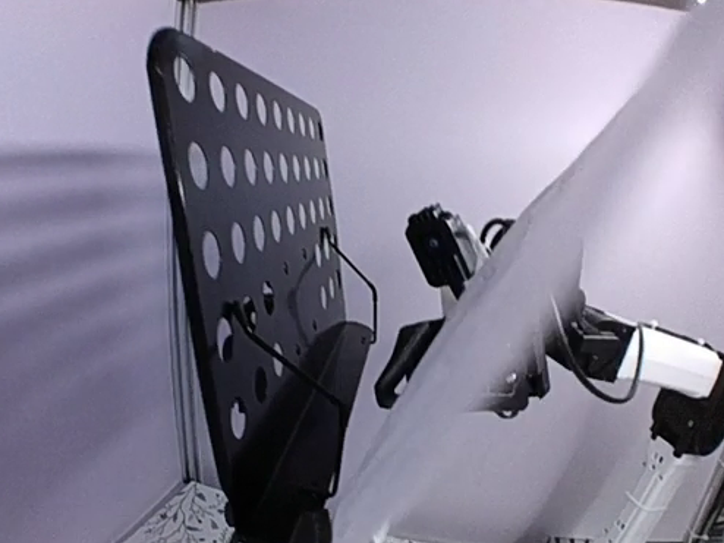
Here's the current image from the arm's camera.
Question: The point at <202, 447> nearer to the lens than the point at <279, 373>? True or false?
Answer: false

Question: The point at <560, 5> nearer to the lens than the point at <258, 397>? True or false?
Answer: false

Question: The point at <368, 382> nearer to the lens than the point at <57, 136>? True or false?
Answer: false

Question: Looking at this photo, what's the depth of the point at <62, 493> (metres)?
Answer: 0.600 meters

